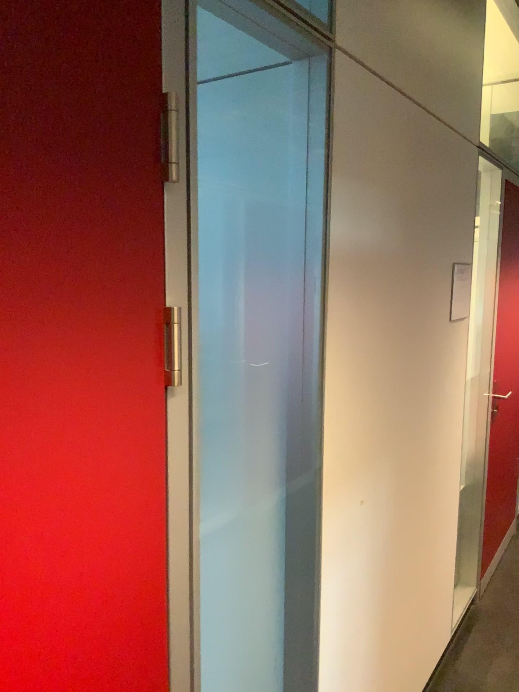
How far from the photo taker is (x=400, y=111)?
1595mm

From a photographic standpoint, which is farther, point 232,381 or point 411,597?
point 411,597

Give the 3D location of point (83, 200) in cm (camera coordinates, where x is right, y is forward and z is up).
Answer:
(-22, 72, 17)

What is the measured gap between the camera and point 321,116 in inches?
48.5

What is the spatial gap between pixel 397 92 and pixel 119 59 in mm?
1039

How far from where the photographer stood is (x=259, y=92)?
1.39m

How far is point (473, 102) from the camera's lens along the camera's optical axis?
225 cm

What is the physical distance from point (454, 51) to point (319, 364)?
134cm

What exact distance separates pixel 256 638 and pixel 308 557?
0.37 metres

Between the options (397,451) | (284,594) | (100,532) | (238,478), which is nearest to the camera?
(100,532)

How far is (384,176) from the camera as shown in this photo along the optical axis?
1526 millimetres

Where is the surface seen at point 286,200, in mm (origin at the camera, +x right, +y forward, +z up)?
(65, 1329, 320)

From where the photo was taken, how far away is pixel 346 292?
1.39 metres

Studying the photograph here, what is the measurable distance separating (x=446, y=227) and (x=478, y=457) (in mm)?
1345

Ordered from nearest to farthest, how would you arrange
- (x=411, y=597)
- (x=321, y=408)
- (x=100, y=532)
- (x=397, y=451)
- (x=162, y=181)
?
(x=100, y=532)
(x=162, y=181)
(x=321, y=408)
(x=397, y=451)
(x=411, y=597)

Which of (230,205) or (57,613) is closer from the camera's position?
(57,613)

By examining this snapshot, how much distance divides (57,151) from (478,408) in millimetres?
2598

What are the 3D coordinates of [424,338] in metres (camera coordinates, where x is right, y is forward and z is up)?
(0.56, 1.94, 0.00)

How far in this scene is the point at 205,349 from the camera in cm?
153

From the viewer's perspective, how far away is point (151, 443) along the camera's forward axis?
2.83 feet

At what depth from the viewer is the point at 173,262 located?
2.88 ft

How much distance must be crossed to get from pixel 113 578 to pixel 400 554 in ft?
4.32
